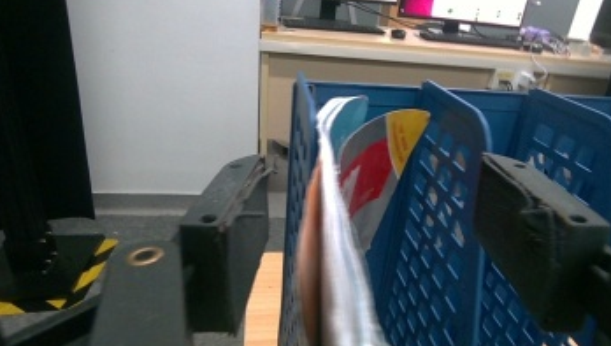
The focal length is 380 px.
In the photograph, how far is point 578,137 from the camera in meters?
0.215

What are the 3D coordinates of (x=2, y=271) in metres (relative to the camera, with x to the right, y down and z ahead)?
(-0.961, 0.312, 1.289)

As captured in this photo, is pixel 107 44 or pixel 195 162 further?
pixel 195 162

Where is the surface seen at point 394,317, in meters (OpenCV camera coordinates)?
(0.069, 0.111, 0.294)

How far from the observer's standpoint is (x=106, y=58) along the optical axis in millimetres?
1380

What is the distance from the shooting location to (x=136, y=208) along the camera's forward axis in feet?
5.427

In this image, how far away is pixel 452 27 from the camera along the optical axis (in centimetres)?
183.8

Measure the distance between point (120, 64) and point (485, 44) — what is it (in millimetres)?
1495

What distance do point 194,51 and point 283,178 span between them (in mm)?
779

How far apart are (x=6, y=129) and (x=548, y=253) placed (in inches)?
52.45

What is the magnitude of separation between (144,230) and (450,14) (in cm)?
166.9

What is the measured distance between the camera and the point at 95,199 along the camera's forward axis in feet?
5.306

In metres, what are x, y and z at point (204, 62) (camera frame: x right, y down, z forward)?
(-0.366, -0.405, 1.407)

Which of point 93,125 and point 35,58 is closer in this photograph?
point 35,58

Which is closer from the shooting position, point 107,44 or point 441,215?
point 441,215

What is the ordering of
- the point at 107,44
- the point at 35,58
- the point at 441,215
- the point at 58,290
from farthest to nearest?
the point at 107,44 → the point at 58,290 → the point at 35,58 → the point at 441,215

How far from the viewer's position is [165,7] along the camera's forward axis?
131.4 cm

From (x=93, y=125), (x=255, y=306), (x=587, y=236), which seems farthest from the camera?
(x=93, y=125)

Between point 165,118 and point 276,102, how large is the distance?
0.427 m

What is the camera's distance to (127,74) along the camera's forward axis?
1410mm

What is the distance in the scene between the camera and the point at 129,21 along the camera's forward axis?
1.327 metres

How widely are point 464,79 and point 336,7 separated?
2.417 feet

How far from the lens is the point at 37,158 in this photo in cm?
123.6
